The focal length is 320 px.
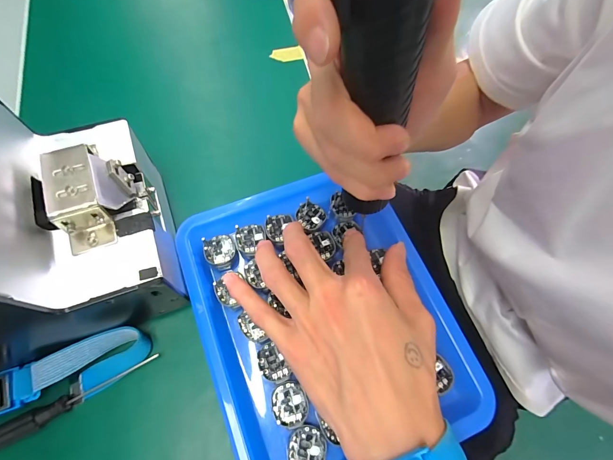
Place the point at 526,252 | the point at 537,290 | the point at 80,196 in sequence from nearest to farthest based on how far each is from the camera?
1. the point at 80,196
2. the point at 537,290
3. the point at 526,252

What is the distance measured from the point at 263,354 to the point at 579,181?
0.889 feet

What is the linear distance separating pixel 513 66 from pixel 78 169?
0.354 m

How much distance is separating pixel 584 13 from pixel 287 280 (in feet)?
0.906

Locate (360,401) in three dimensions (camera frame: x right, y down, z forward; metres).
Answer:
(0.029, 0.092, 0.174)

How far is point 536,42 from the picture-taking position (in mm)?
260

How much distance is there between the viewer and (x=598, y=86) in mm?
223

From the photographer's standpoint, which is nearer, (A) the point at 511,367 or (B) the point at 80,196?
(B) the point at 80,196

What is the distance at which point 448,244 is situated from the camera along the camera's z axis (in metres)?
0.485

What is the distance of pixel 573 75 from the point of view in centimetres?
23.2

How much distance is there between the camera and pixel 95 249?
0.187 m

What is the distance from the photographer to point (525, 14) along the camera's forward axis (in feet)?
0.876

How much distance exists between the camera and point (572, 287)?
0.254 metres

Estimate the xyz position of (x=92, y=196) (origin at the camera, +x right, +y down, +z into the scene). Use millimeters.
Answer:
(-118, -18, 177)

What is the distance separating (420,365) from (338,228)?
0.417ft

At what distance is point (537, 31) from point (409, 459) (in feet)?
1.023

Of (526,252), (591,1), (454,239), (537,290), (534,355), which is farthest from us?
(454,239)

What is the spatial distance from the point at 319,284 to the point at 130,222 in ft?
0.393

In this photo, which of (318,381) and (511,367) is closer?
(318,381)

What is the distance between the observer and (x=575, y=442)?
101.9cm

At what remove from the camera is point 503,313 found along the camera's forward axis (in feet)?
1.296

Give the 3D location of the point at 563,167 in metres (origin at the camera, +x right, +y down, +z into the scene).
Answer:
(0.199, -0.048, 0.253)

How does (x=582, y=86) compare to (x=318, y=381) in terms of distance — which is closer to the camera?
(x=318, y=381)
